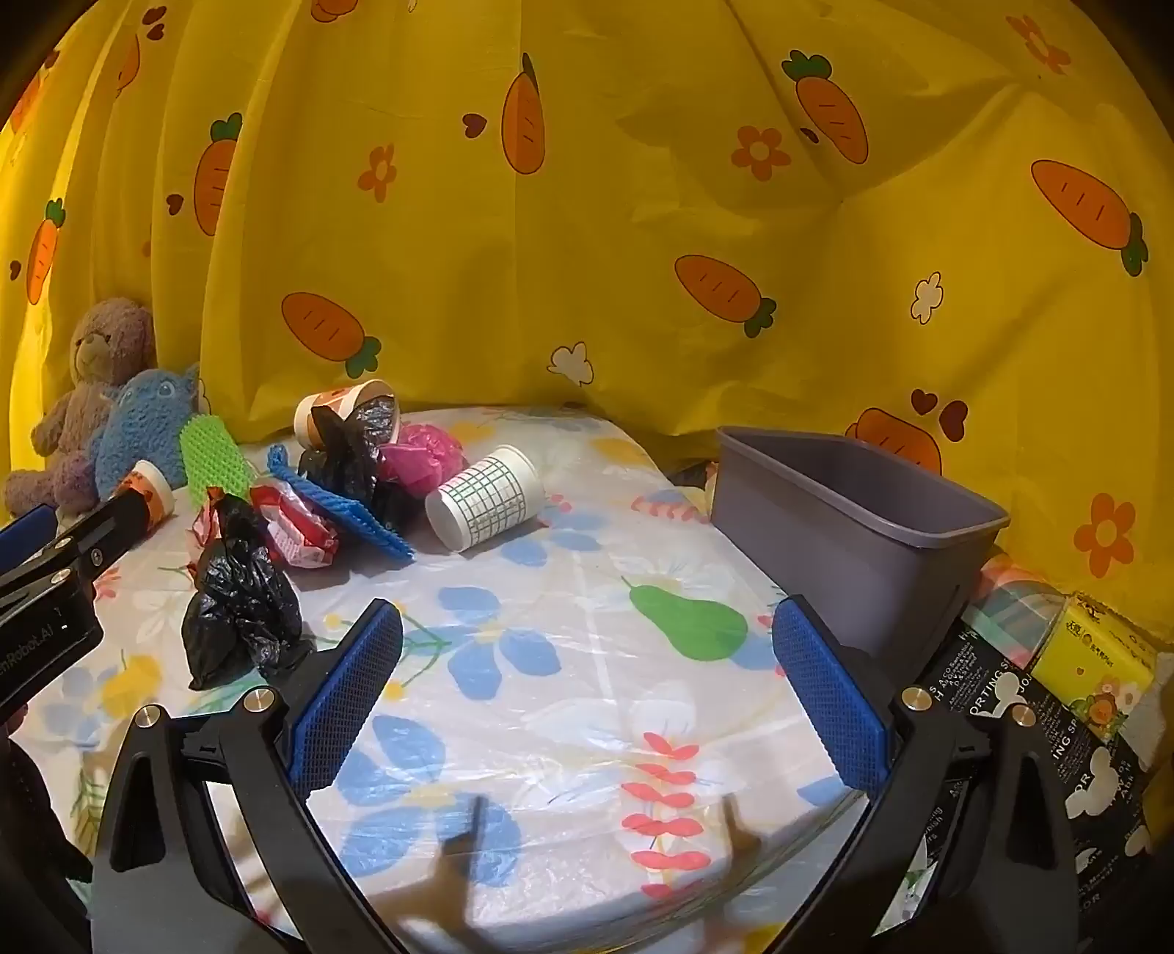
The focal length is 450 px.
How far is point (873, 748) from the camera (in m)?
0.057
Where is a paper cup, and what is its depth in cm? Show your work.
Pixel: (499, 492)
Endpoints: (434, 528), (535, 470)
Size in pixels = sqrt((535 - 434)^2 + (528 - 470)^2) = 116 px
Actual size: about 9.3 cm
Distance from the camera = focal length * actual size / size in pixels = 450 * 9.3 / 116 = 36.1 cm
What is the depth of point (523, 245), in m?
0.452
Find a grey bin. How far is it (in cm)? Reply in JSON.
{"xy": [882, 541], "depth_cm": 22.1}
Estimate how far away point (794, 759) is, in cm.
17.6
